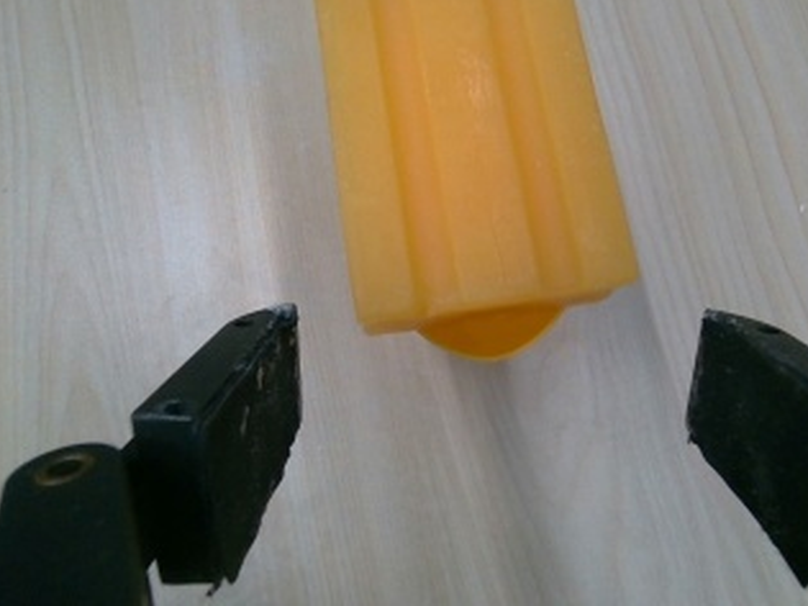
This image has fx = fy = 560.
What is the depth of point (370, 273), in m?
0.138
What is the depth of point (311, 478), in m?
0.208
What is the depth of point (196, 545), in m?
0.068
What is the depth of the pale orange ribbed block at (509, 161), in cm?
14.6
